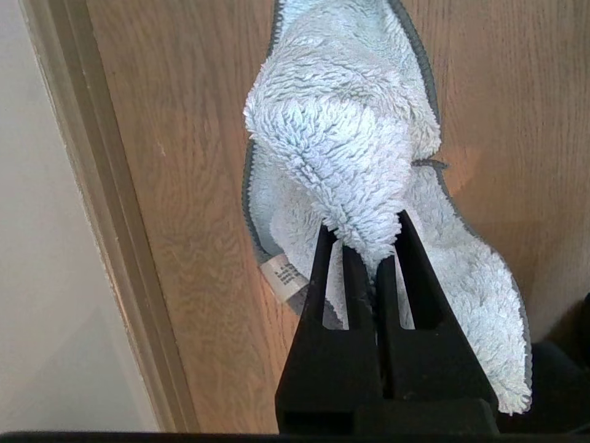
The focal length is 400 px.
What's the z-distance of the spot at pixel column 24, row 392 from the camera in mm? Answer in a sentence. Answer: The scene depth at the spot at pixel column 24, row 392 is 372 millimetres.
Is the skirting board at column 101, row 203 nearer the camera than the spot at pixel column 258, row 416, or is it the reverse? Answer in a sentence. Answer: Between the skirting board at column 101, row 203 and the spot at pixel column 258, row 416, the one more in the foreground is the skirting board at column 101, row 203.
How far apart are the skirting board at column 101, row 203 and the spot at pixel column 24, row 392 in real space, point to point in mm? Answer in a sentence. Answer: The direct distance between the skirting board at column 101, row 203 and the spot at pixel column 24, row 392 works out to 197 millimetres.
